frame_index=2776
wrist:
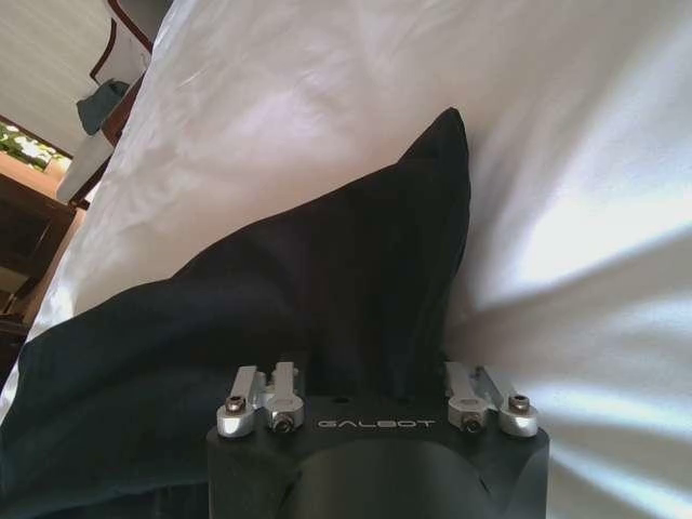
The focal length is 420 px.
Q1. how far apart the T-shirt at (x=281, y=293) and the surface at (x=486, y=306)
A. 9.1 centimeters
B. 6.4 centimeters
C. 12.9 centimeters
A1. C

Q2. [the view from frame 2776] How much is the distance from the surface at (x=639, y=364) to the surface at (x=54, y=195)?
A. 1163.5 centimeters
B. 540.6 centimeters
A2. B

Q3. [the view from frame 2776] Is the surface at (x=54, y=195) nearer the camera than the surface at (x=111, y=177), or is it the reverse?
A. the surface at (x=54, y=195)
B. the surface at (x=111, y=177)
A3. B

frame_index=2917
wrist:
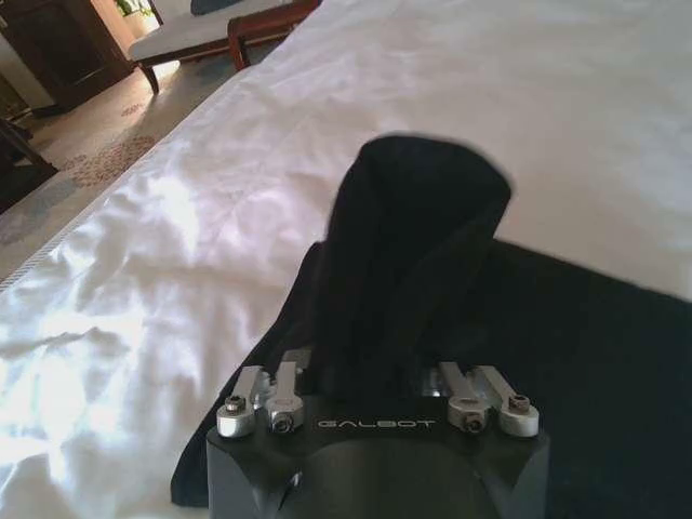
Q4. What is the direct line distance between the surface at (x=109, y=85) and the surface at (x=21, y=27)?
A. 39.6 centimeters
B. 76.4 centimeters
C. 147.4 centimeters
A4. B

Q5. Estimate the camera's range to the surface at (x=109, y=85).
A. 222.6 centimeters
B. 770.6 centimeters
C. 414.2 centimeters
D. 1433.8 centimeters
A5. C

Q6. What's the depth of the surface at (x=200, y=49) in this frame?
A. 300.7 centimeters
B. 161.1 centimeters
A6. A

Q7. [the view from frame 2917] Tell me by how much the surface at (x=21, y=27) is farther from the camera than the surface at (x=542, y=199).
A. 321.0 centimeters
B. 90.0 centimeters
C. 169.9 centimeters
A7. A

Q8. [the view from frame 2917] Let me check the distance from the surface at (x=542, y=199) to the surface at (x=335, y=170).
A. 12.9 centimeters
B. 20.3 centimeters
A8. B

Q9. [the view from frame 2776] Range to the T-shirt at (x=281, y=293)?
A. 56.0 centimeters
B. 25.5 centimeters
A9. B

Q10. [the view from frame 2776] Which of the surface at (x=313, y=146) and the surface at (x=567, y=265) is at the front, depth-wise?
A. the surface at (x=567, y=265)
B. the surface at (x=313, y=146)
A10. A

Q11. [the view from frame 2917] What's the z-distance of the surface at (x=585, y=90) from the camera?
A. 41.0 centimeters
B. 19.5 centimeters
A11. A

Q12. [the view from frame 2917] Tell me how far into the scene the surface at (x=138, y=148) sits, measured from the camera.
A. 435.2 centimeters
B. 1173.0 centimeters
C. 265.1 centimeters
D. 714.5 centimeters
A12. C

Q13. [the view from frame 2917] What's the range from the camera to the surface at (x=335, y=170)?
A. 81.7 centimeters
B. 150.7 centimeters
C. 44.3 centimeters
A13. C

